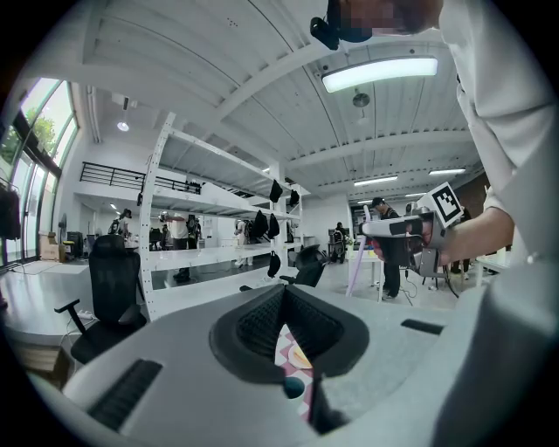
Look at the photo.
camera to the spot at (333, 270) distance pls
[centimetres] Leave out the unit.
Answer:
370
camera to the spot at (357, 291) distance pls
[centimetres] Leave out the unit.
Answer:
214
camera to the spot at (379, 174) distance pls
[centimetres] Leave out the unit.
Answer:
341
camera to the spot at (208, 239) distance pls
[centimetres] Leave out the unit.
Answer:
463
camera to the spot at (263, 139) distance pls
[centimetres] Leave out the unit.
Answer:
212
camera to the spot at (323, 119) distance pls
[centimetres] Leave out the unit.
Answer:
166
